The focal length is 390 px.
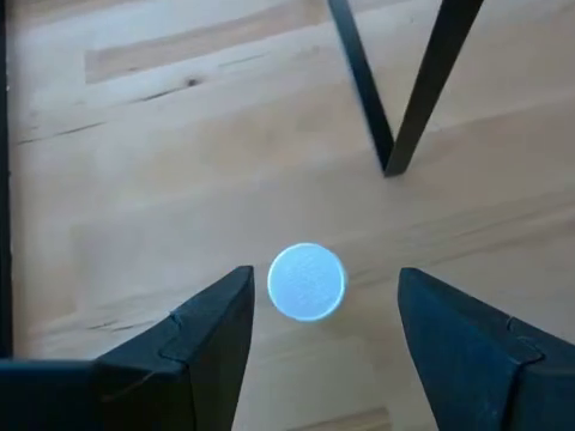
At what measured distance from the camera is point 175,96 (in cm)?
22.4

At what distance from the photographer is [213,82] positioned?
22.5 cm

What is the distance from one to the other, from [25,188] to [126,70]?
88mm

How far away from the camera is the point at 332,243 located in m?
0.191

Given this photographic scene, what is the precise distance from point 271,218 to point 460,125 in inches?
4.40

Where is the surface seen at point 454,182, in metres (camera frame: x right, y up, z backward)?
(0.085, 0.017, -0.194)

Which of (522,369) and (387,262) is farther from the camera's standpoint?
(387,262)

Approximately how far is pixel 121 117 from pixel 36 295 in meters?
0.104

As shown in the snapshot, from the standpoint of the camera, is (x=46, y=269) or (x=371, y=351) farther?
(x=46, y=269)

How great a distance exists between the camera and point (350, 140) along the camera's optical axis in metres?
0.206

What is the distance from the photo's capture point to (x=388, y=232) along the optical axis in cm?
19.0

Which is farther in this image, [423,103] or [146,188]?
[146,188]

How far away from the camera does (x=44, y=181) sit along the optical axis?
21.6 cm

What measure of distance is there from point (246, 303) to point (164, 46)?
201mm

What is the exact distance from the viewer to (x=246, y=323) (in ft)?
0.301

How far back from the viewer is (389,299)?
0.591 ft

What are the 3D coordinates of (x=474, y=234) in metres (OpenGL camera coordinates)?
(0.091, -0.009, -0.186)
